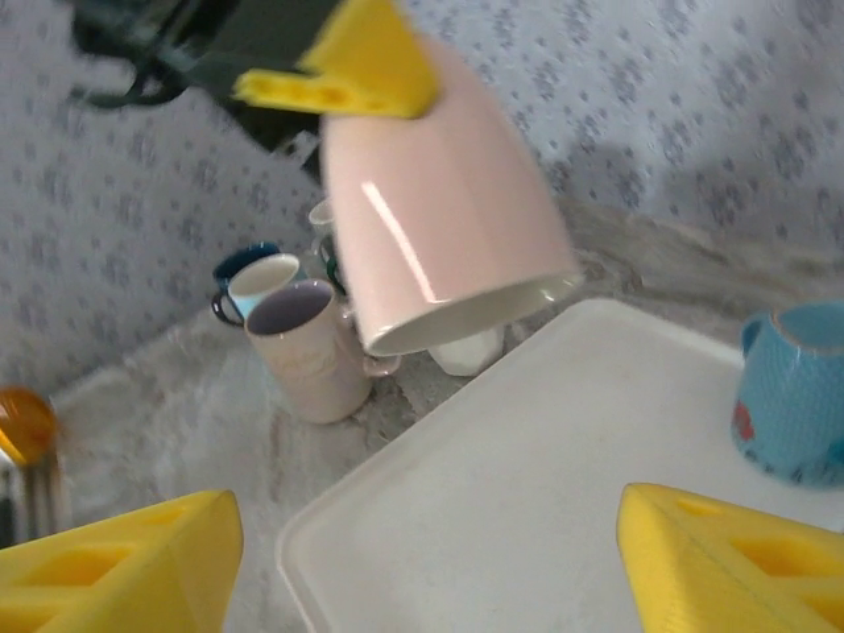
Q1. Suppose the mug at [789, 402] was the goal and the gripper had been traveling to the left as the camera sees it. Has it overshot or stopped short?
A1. overshot

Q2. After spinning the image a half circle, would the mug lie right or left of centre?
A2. left

